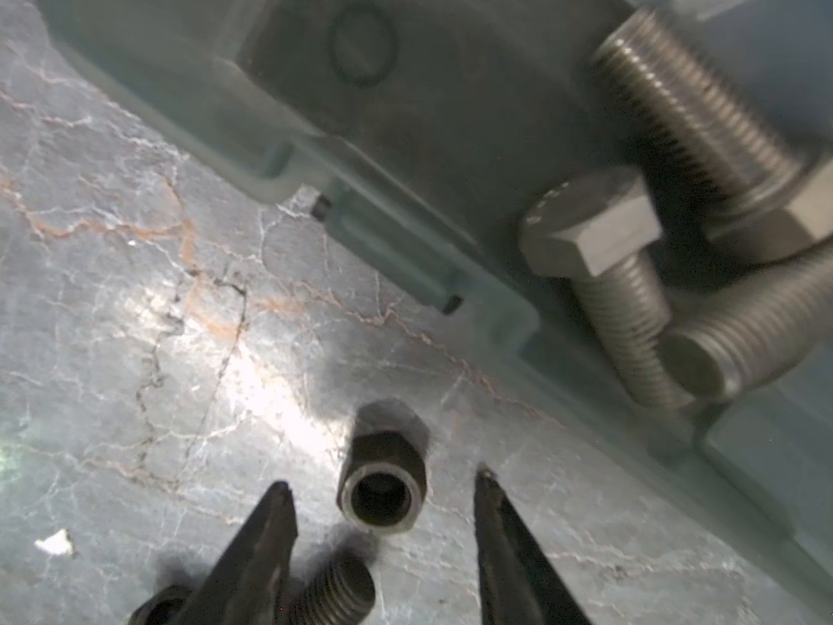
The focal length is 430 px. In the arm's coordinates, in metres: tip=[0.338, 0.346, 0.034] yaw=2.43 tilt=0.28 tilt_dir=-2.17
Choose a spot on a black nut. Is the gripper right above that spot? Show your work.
Black nut: at (383, 487)
Spot straight below the gripper: (393, 478)
Offset right in the image ≈ -0.003 m
Offset up in the image ≈ -0.006 m
Image right, in the arm's axes = (cos(yaw), sin(yaw)) = (cos(2.43), sin(2.43)) = (-0.757, 0.653)
Image up, in the arm's axes = (-sin(yaw), cos(yaw)) = (-0.653, -0.757)
Move = offset right × image right + offset up × image up = -0.003 × (-0.757, 0.653) + (-0.006) × (-0.653, -0.757) = (0.006, 0.003) m
New position = tip + move = (0.338, 0.346) + (0.006, 0.003) = (0.344, 0.349) m
Length of the move = √(0.006² + 0.003²) = 0.007 m
Lined up (within 0.02 m)? 0.007 < 0.02, so yes
